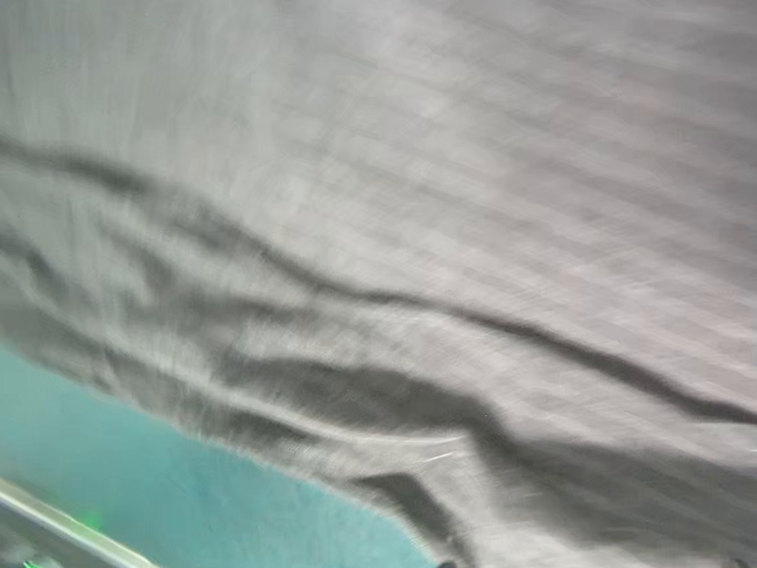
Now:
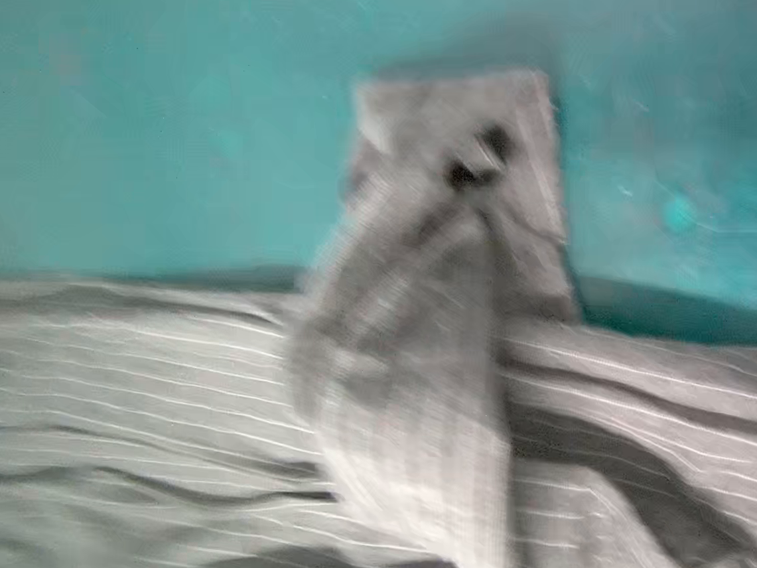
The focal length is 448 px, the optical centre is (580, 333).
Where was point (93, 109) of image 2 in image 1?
out of view
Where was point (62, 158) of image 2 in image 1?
out of view
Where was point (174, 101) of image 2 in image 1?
out of view
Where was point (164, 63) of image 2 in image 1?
out of view
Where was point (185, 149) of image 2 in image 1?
out of view
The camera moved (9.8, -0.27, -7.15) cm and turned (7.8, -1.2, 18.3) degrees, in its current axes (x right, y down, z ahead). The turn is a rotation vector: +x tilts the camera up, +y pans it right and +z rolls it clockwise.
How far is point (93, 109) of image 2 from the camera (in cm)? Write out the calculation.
Same point in image 1: out of view, so can't triangulate
Depth by eye ≈ 25.4 cm
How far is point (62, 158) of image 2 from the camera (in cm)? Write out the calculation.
Same point in image 1: out of view, so can't triangulate
Depth by eye ≈ 26.5 cm
